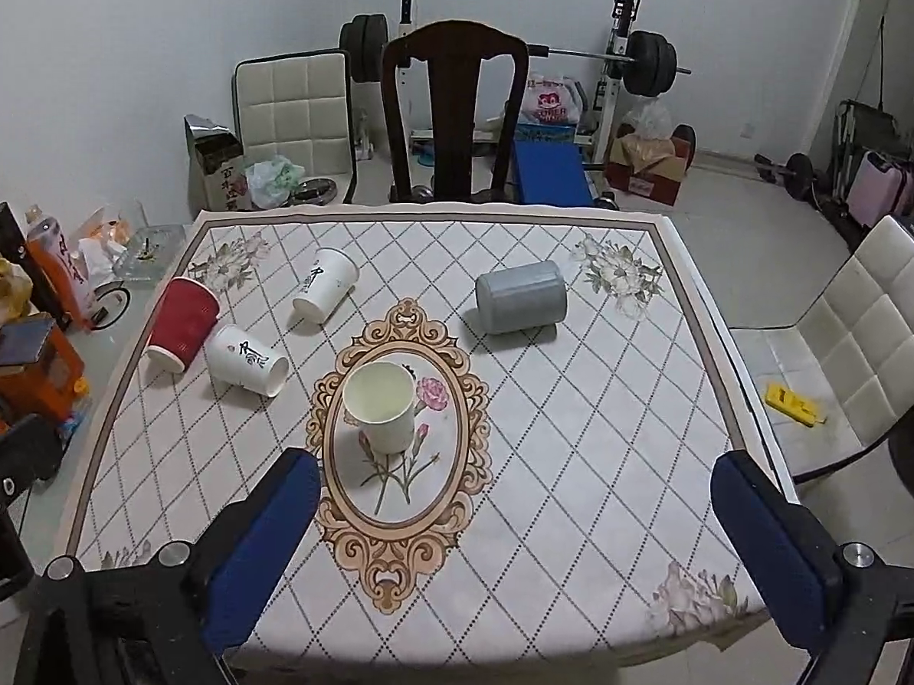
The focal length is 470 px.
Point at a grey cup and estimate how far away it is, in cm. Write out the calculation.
Location: (520, 299)
Edge pixels: (516, 268), (527, 328)
Span in pixels = √((527 − 516)² + (328 − 268)²) = 61 px
True span ≈ 7.6 cm
Depth = focal length × true span ÷ span in pixels = 470 × 7.6 ÷ 61 = 58.6 cm
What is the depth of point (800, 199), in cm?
258.3
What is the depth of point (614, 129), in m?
2.25
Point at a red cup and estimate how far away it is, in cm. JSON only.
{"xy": [183, 324], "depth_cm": 51.2}
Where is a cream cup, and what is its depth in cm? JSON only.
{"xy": [381, 407], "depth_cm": 43.6}
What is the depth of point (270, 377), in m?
0.49
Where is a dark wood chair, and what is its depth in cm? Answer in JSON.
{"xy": [453, 104], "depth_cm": 124.6}
